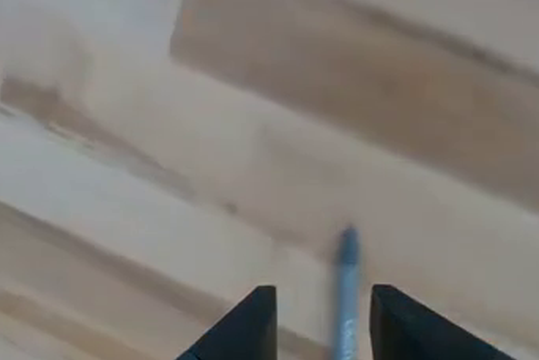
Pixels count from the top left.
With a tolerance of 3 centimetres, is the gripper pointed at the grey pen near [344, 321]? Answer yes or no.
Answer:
No.
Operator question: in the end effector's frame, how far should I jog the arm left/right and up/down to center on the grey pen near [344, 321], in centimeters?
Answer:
Right: 1.6 centimetres, down: 5.9 centimetres.
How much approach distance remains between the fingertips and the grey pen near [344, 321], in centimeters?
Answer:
About 9.0 centimetres.
